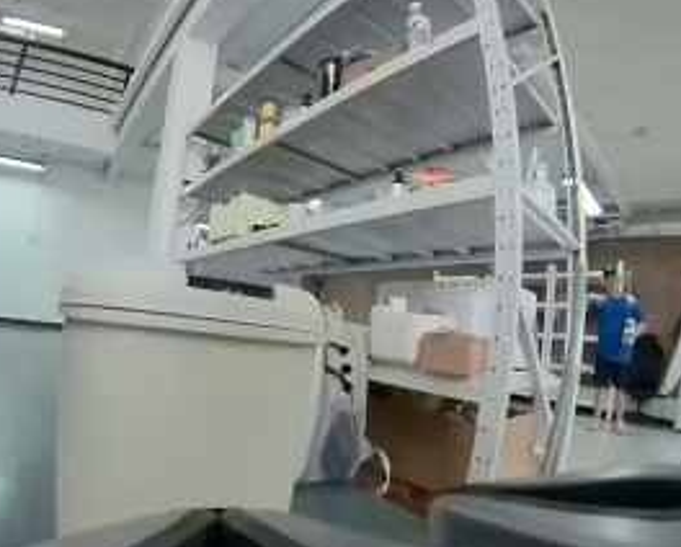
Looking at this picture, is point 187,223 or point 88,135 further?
point 88,135

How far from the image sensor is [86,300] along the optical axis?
20.2 cm

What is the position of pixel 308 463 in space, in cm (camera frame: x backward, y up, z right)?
(-84.0, -43.2, -5.6)

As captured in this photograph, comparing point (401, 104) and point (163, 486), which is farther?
point (401, 104)

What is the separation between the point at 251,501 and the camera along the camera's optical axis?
255mm

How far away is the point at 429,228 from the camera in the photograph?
1.158 m

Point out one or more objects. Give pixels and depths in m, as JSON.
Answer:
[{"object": "bin", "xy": [187, 403], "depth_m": 0.224}]

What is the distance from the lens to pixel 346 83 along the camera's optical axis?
129.6 centimetres

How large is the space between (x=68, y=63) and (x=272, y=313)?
15.984ft

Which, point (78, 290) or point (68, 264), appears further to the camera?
point (68, 264)

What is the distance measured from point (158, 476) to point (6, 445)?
82.6 centimetres

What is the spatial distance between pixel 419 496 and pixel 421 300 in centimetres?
56.4

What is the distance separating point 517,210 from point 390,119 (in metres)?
0.698

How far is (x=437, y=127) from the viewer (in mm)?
1407

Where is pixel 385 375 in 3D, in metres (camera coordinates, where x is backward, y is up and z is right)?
(-0.941, -0.240, 0.113)

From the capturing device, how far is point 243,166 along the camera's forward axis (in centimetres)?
171.8

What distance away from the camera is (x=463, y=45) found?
959mm

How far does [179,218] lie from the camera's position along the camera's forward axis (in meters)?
2.106
